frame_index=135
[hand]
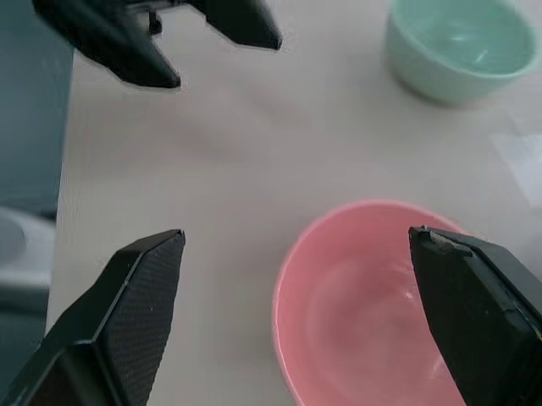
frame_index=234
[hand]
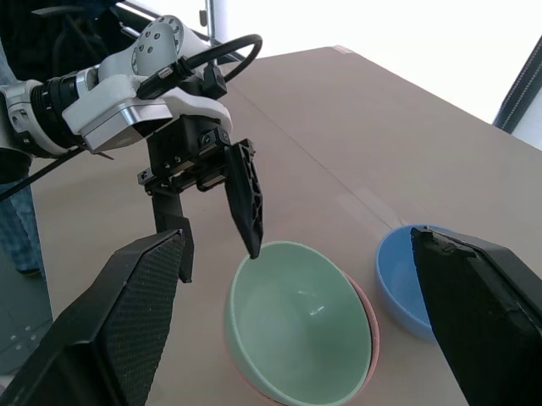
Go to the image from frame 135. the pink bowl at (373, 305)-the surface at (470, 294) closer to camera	The surface at (470, 294).
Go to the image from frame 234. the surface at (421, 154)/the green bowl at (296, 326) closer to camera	The green bowl at (296, 326).
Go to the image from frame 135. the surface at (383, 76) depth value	315 millimetres.
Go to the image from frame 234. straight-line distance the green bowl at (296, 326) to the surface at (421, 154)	401 millimetres.
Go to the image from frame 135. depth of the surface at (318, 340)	200 millimetres.
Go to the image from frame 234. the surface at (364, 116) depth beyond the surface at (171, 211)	397 millimetres.
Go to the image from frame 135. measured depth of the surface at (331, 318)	209 millimetres.
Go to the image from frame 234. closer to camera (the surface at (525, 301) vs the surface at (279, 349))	The surface at (525, 301).
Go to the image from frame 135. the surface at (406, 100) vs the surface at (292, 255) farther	The surface at (406, 100).
